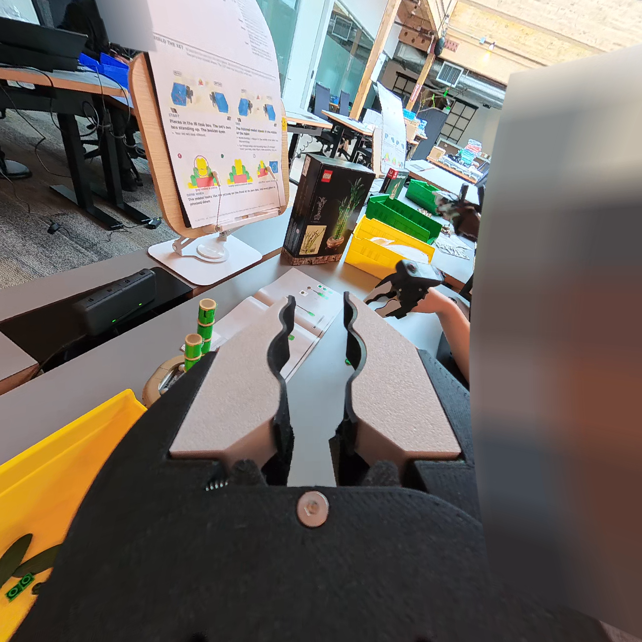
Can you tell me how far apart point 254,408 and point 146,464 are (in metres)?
0.027

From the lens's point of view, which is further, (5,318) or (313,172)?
(313,172)

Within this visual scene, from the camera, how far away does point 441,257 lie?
116.3cm

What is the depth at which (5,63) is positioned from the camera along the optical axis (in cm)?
98.2

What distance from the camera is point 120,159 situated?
1.983m

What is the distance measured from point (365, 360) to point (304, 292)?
1.931 feet

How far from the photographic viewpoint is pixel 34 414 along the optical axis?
31.6 cm

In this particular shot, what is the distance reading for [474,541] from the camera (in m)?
0.046

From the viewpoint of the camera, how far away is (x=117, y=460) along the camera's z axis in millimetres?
62

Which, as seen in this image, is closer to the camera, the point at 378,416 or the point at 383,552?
the point at 383,552

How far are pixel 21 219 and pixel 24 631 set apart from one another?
2267 millimetres

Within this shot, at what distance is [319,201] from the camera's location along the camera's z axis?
2.115ft

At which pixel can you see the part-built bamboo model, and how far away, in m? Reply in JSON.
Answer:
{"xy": [201, 333], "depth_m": 0.295}

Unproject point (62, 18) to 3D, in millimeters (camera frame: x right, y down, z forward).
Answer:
(-1542, -1805, 1607)

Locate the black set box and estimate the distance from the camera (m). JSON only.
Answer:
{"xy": [326, 208], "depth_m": 0.674}

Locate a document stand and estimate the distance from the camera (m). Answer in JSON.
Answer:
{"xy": [208, 139], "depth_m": 0.437}

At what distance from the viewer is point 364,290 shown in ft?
2.569

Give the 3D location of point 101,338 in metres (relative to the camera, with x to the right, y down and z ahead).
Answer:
(-0.344, 0.027, 0.423)

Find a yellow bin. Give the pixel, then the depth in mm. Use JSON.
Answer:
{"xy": [52, 462], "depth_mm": 234}

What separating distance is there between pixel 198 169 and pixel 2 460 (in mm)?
441
